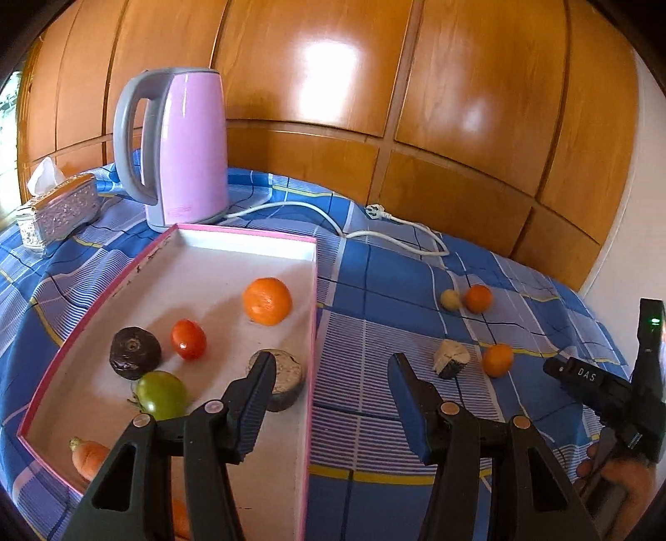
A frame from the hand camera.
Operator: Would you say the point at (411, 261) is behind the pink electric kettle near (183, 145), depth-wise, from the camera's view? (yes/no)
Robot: yes
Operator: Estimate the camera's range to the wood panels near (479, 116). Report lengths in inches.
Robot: 14.2 inches
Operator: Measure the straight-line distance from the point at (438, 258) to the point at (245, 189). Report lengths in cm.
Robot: 39.5 centimeters
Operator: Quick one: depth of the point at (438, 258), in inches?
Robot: 16.0 inches
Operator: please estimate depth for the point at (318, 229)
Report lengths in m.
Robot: 0.350 meters
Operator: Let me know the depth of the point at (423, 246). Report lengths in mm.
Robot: 413 millimeters
